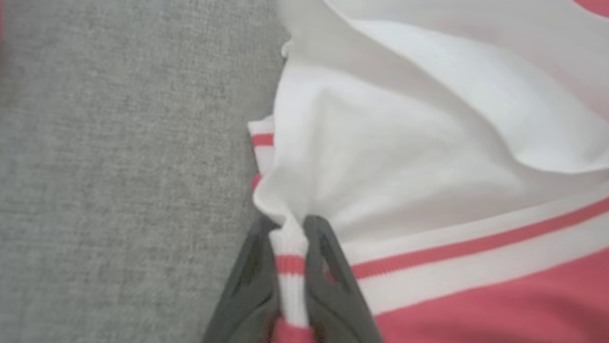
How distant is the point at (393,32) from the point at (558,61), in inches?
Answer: 1.9
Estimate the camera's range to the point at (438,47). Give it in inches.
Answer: 4.8
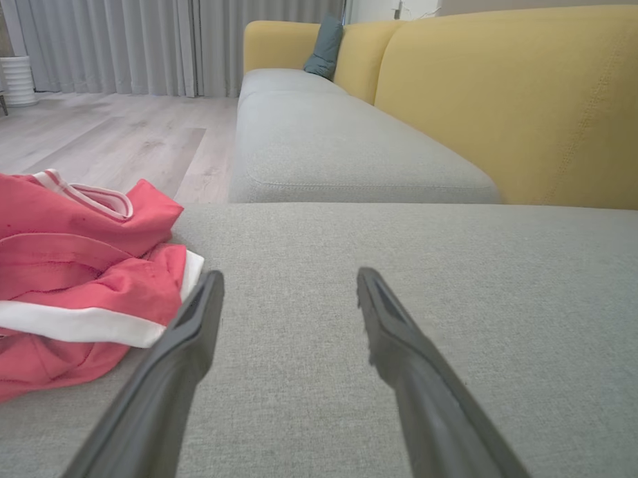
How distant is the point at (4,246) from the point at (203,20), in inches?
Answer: 146.8
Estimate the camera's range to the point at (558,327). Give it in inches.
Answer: 11.1
